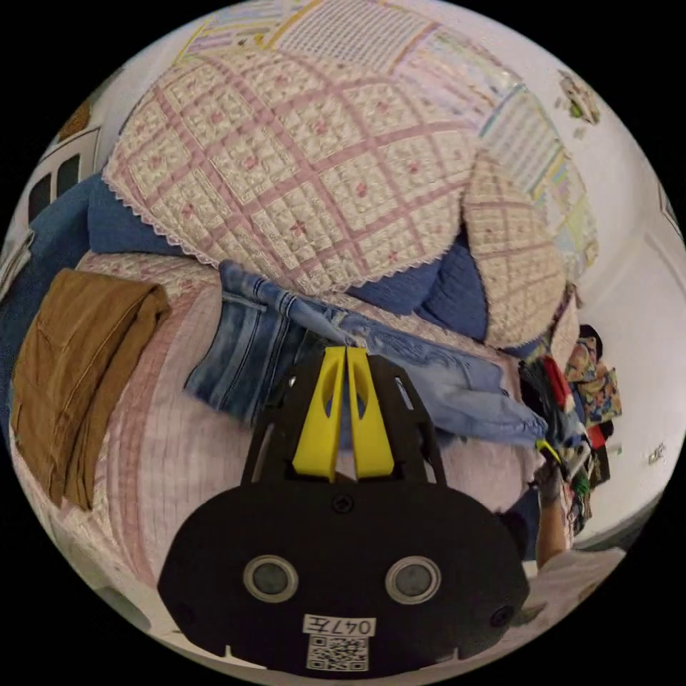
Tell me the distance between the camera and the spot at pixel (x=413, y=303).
Roughly 82.3 cm.

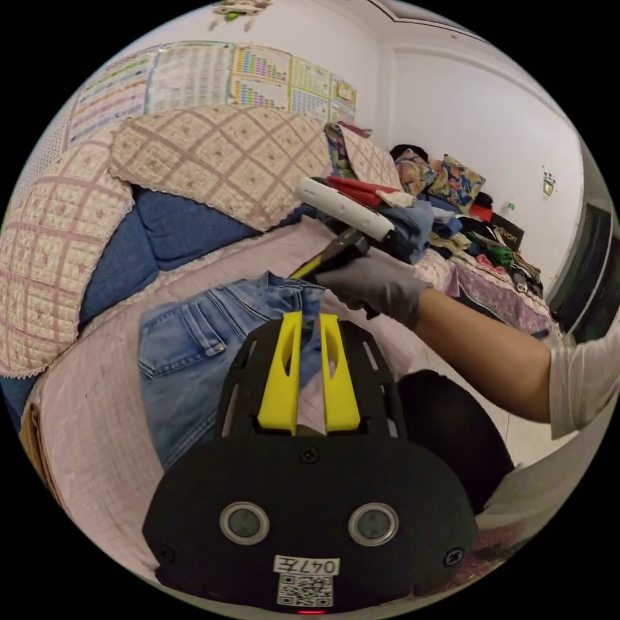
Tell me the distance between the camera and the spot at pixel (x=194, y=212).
Roughly 62.7 cm.

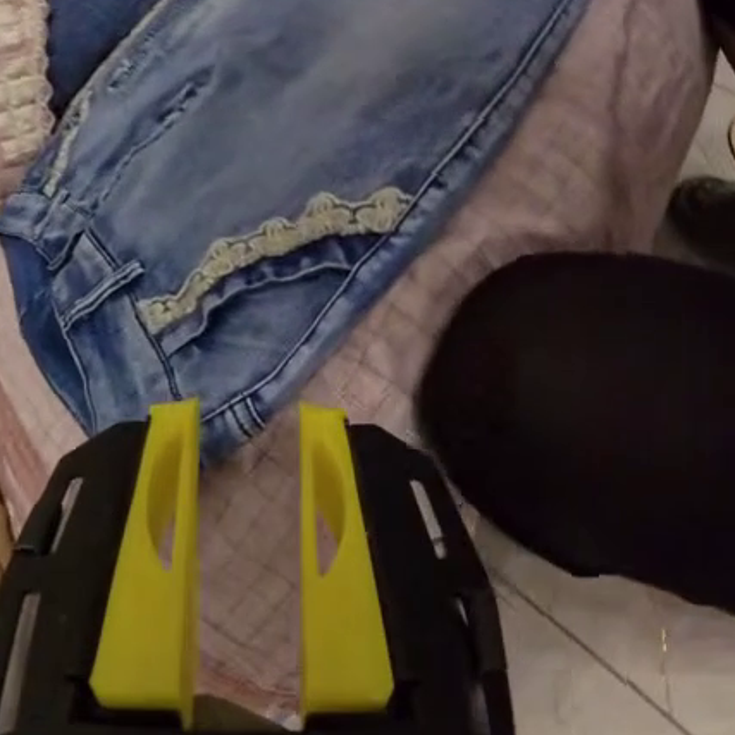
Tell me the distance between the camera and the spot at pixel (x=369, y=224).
Roughly 38.1 cm.

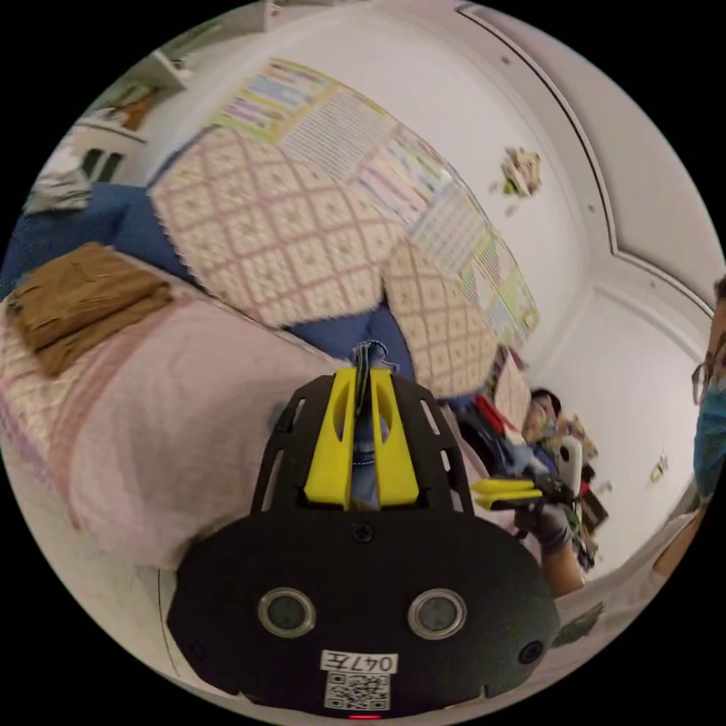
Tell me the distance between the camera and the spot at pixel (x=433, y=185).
Roughly 138.3 cm.

